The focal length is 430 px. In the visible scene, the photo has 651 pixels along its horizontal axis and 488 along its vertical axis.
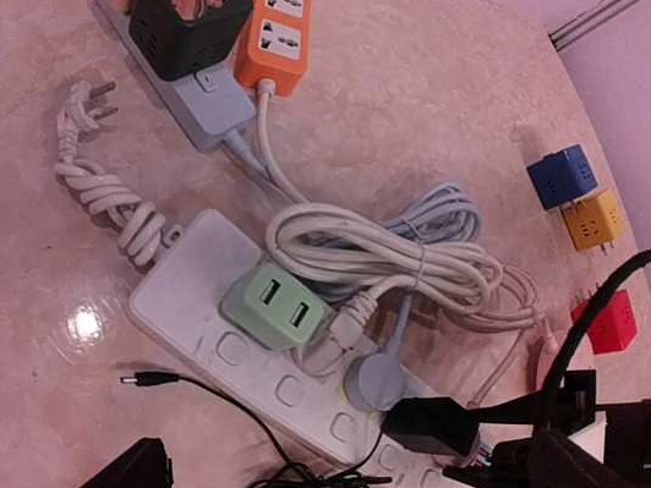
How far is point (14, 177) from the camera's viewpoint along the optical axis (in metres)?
0.217

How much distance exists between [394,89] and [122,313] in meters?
0.315

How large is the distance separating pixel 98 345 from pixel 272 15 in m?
0.272

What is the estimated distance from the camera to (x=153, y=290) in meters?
0.220

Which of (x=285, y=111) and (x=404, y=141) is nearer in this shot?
(x=285, y=111)

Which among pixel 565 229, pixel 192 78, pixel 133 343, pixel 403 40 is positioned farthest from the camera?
pixel 565 229

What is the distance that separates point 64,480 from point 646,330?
31.15 inches

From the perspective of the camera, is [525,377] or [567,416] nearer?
[567,416]

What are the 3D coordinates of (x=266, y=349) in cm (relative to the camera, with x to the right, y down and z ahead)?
(-3.4, 5.9, 23.9)

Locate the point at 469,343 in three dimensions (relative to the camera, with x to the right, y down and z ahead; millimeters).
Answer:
(126, 87, 358)

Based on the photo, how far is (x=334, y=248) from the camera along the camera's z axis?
25.3cm

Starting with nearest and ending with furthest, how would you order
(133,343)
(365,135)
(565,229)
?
1. (133,343)
2. (365,135)
3. (565,229)

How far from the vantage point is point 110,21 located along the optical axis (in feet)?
0.882

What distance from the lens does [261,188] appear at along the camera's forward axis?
0.301 m

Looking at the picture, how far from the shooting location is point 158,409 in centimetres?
22.7

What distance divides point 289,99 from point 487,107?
27.2 cm

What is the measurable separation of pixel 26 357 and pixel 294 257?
0.548ft

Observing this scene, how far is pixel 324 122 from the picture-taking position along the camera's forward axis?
34.6 cm

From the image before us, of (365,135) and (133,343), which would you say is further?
(365,135)

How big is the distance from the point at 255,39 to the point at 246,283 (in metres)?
0.190

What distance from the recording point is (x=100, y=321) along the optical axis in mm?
225

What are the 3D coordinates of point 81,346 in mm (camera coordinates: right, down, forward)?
(-140, 58, 215)

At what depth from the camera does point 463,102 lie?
456mm
